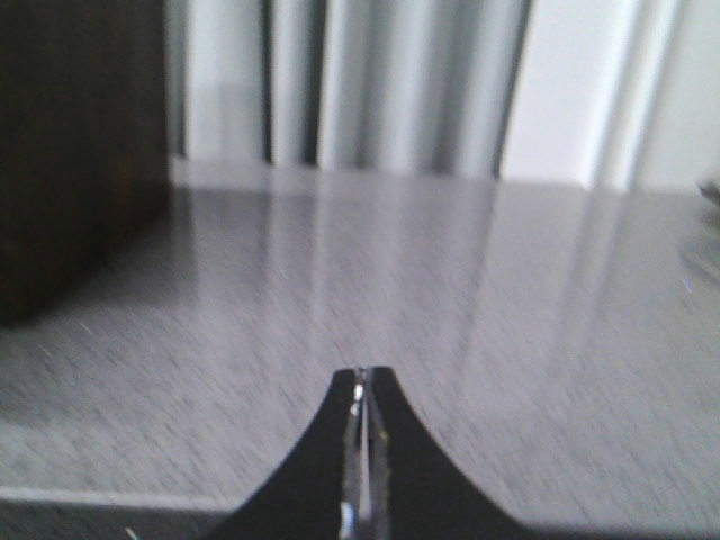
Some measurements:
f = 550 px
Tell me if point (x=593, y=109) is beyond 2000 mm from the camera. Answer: nope
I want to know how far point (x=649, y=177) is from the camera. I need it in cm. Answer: 80.4 cm
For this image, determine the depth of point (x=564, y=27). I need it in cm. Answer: 72.2 cm
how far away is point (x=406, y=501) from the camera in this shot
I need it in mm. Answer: 69 mm
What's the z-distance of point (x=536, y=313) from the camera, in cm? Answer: 38.9 cm
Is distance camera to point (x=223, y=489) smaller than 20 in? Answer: yep
